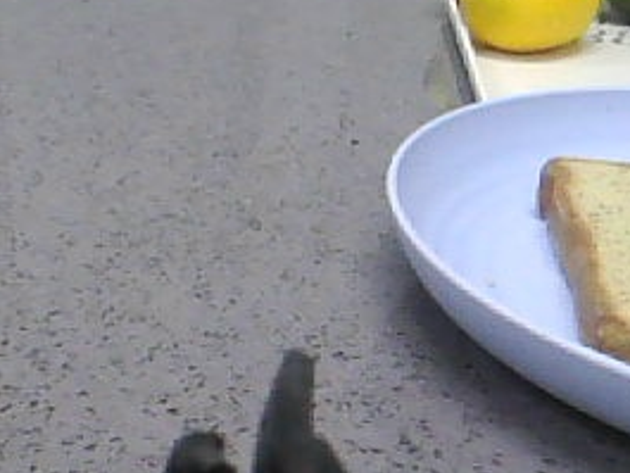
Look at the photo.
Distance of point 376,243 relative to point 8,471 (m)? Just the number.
0.155

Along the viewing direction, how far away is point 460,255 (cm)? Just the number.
34.7

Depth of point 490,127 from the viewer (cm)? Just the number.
39.8

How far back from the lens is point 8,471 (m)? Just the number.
0.248

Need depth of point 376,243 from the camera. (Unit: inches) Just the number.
14.5

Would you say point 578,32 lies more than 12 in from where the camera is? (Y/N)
Y.

